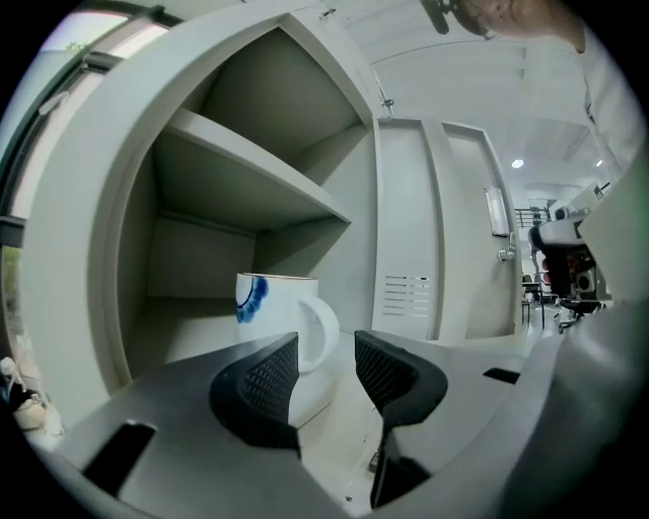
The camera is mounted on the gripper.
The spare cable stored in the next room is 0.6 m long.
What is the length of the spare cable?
0.6 m
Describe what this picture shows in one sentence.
A fisheye view from a gripper shows its two black fingers in front of a white mug with a blue design, next to an open pale cabinet with shelves in a bright room.
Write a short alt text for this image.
Black gripper fingers near a white and blue mug by an open cabinet.
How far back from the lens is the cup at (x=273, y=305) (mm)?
Around 111 mm.
